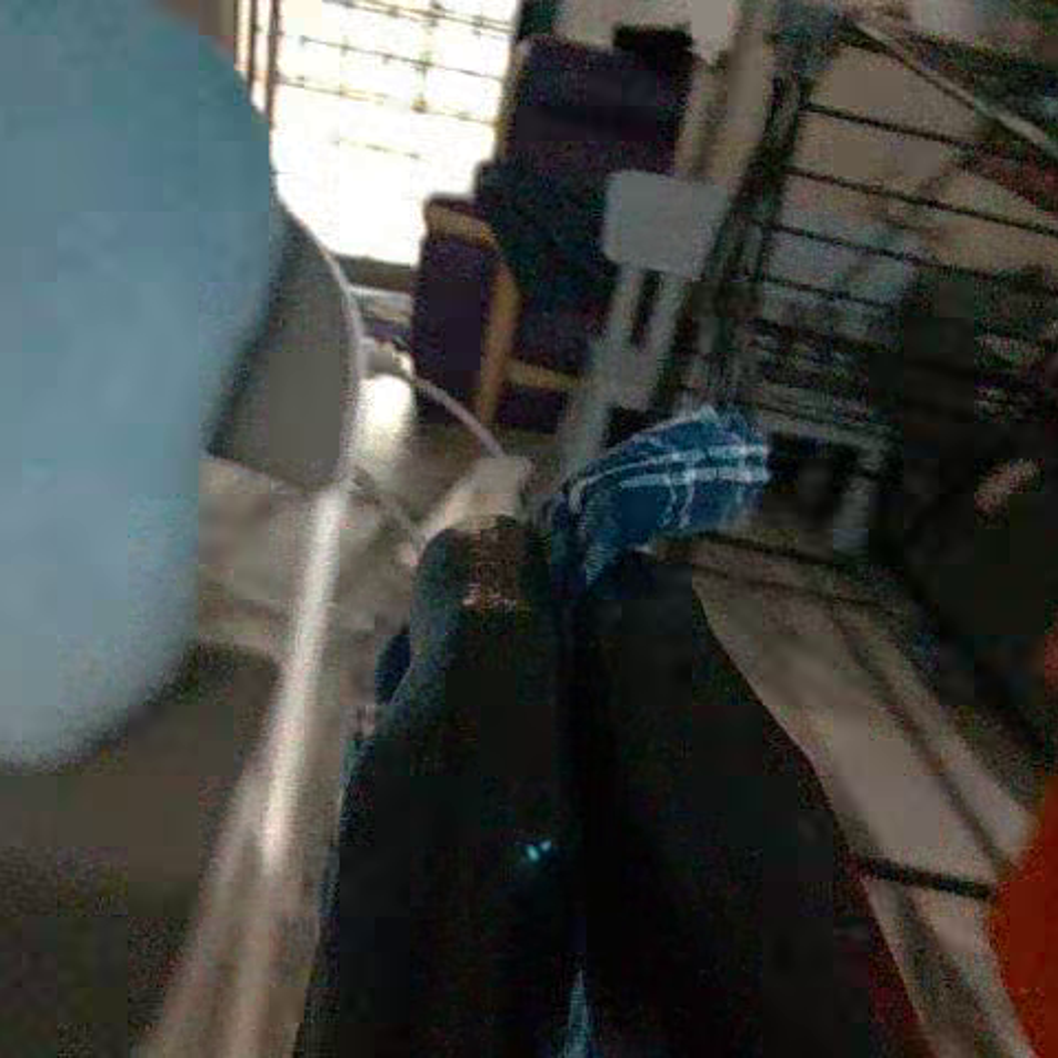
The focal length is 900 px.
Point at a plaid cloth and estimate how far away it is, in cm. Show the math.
Pixel: (693, 472)
Edges: (549, 545), (763, 440)
Size in pixels = √((763 - 549)² + (545 - 440)²) = 238 px
Real size ≈ 2.3 cm
Distance = focal length × real size / size in pixels = 900 × 2.3 / 238 = 8.7 cm
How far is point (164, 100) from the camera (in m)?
0.466
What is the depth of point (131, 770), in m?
0.523
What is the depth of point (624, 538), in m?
0.084
